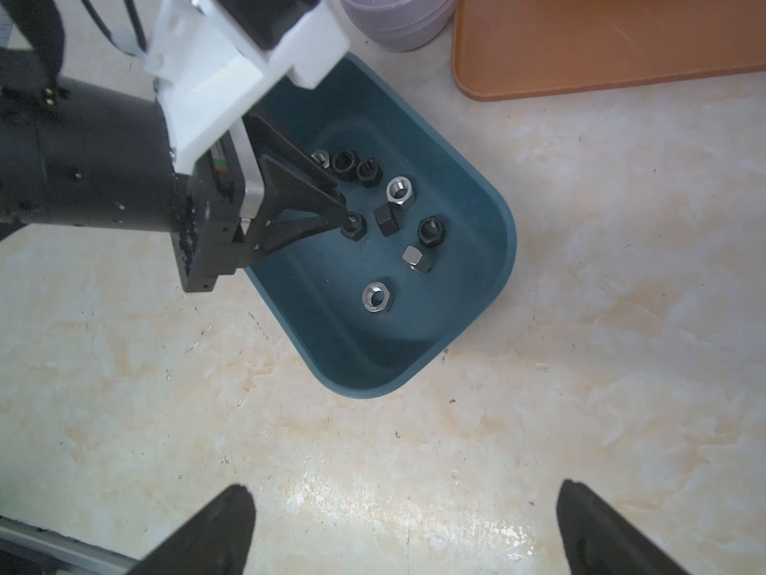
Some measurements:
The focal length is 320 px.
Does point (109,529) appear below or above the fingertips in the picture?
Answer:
below
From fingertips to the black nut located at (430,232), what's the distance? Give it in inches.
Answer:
8.1 inches
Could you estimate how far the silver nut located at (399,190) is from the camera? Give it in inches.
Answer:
11.3 inches
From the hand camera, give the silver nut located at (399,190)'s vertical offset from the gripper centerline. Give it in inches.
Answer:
up 1.8 inches
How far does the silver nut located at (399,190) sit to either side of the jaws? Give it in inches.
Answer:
left 0.4 inches
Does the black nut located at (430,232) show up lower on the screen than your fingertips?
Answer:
no
